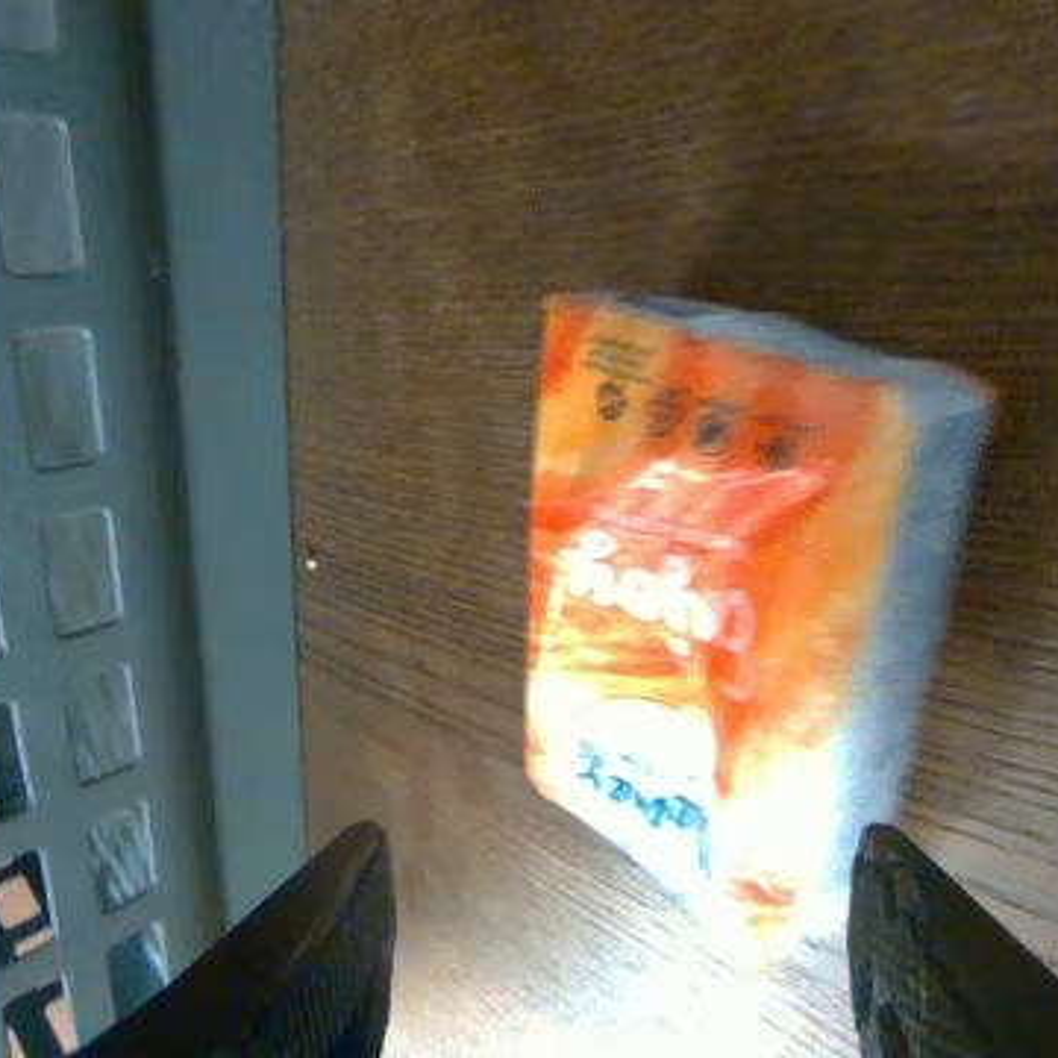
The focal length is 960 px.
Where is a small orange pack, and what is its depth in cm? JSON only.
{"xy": [756, 454], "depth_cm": 10.1}
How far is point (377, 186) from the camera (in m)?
0.189
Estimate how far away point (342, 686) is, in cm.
24.1
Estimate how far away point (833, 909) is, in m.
0.116
